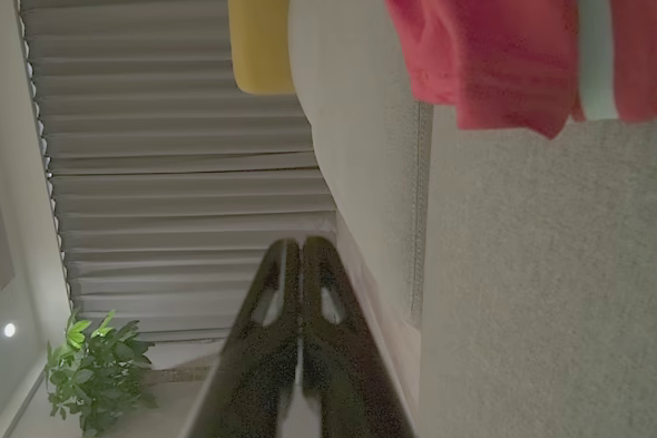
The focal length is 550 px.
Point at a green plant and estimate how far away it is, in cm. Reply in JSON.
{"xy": [101, 375], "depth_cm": 327.9}
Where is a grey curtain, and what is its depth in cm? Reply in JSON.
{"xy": [185, 133], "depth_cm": 364.8}
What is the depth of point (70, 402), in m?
3.321
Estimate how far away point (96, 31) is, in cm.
340.6
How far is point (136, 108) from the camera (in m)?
3.578
